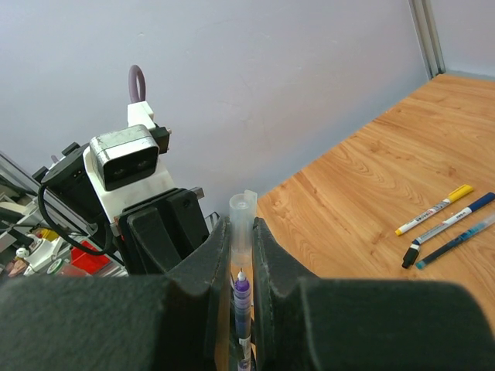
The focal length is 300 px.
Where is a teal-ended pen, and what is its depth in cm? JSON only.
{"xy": [483, 224], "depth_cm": 43.7}
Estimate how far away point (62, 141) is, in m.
0.699
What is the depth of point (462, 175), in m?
0.522
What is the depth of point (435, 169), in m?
0.563
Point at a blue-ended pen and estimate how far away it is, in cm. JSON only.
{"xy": [413, 251], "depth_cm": 45.9}
